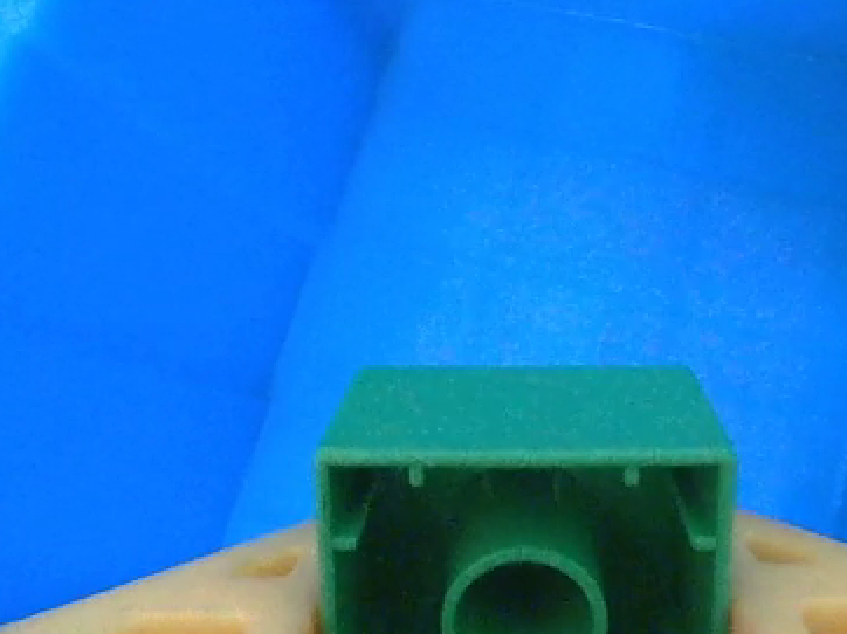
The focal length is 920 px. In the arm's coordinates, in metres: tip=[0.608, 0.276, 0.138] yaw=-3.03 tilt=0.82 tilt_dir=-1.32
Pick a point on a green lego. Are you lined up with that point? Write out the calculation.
Green lego: pixel (522, 548)
Going straight down, the gripper lands at: (525, 557)
Gap right in the picture: about 0.003 m
Gap up in the picture: about 0.001 m
Picture right, in the arm's axes = (cos(yaw), sin(yaw)) = (cos(-3.03), sin(-3.03)) = (-0.994, -0.111)
Picture up, in the arm's axes = (-sin(yaw), cos(yaw)) = (0.111, -0.994)
Move = gap right * picture right + gap up * picture up = 0.003 * (-0.994, -0.111) + 0.001 * (0.111, -0.994) = (-0.003, -0.001) m
Goal = tip + move = (0.608, 0.276) + (-0.003, -0.001) = (0.605, 0.275) m
Length of the move = sqrt((-0.003)^2 + (-0.001)^2) = 0.003 m
Lined up (within 0.02 m)? 0.003 < 0.02, so yes
